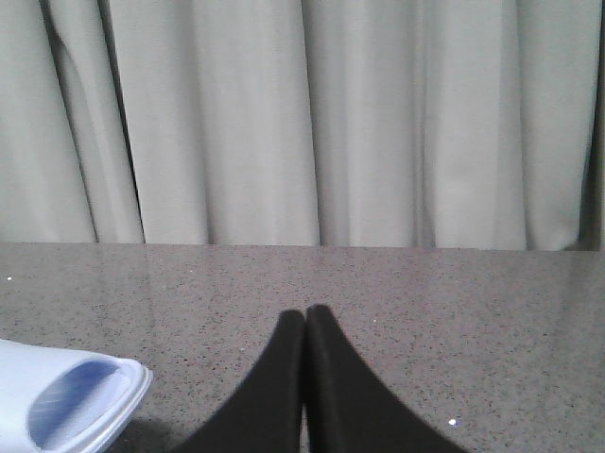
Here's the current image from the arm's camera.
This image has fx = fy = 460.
1. Which is farther away in this picture, the surface at [279, 37] or the surface at [182, 402]?
The surface at [279, 37]
2. Which is farther away in this picture, the surface at [68, 204] or the surface at [554, 291]?
The surface at [68, 204]
3. Which is farther away in this picture, the surface at [191, 157] or the surface at [315, 288]?
The surface at [191, 157]
4. The surface at [440, 334] closer than 100 cm to the lens? Reply YES or NO.
YES
